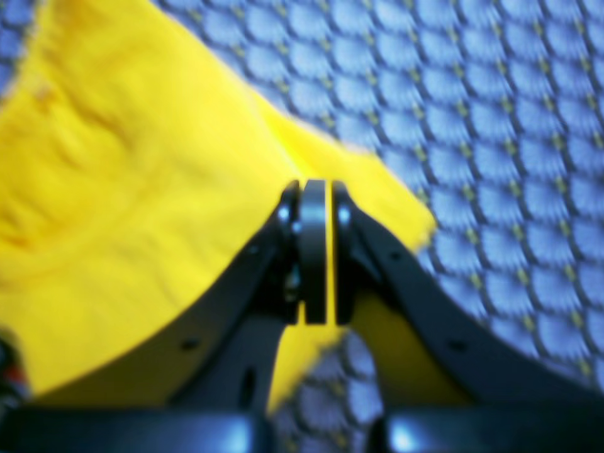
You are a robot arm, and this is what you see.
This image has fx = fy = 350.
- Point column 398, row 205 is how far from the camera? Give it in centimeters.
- 19.8 centimeters.
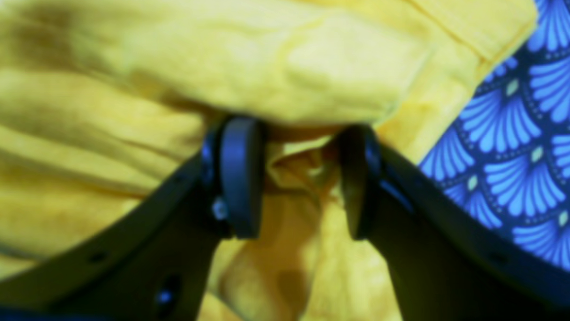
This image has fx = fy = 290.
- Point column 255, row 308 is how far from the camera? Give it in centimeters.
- 11.1 centimeters.
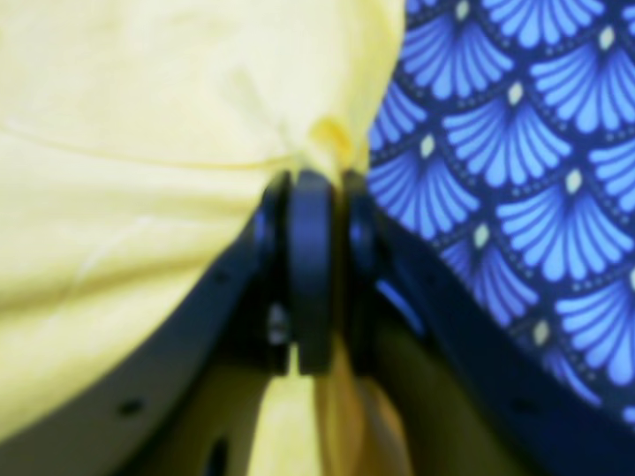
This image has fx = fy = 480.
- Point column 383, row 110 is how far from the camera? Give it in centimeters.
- 13.4 centimeters.
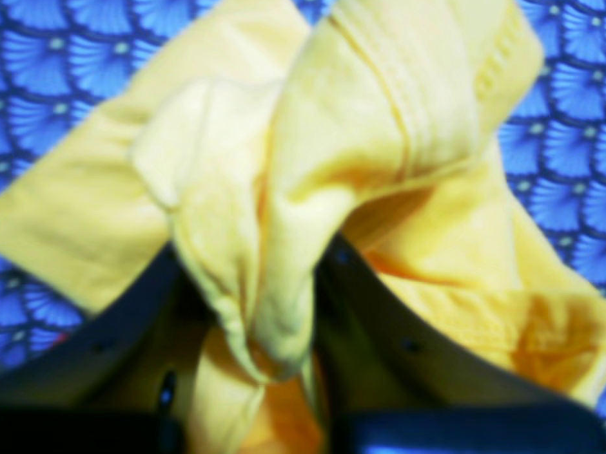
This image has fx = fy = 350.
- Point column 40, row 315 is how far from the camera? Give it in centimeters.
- 16.2 centimeters.
